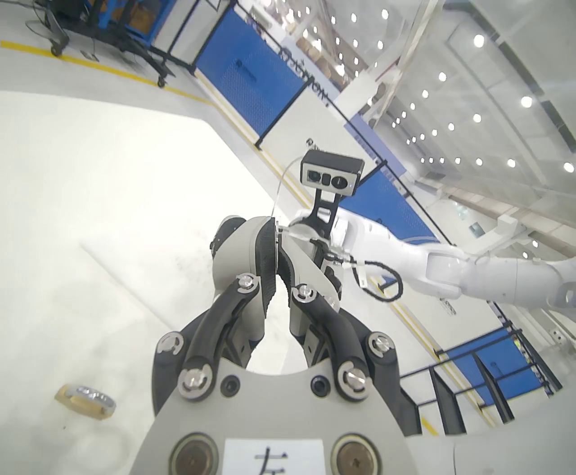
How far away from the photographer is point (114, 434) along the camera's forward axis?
173 mm

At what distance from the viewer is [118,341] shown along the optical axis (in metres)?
0.217

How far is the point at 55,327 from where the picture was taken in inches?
7.25

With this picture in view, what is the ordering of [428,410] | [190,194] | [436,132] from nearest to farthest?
[190,194] → [428,410] → [436,132]

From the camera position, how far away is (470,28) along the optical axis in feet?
10.419

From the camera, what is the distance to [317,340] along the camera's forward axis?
0.261ft

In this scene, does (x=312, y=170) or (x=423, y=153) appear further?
(x=423, y=153)

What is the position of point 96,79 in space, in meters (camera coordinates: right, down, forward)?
(-1.328, -1.156, 1.438)

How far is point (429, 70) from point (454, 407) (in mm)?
5805

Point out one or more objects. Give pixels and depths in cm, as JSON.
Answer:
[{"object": "padlock", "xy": [86, 400], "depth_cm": 15.3}]

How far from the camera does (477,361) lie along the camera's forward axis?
149.4 cm

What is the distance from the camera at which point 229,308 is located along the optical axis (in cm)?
8.0

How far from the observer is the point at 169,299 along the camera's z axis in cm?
28.2

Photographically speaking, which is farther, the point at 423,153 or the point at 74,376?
the point at 423,153

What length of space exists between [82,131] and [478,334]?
4612mm

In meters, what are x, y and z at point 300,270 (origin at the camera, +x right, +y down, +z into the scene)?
(0.010, 0.016, 0.105)

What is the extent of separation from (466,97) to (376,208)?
138.87 inches

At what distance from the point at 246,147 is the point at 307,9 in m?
4.192
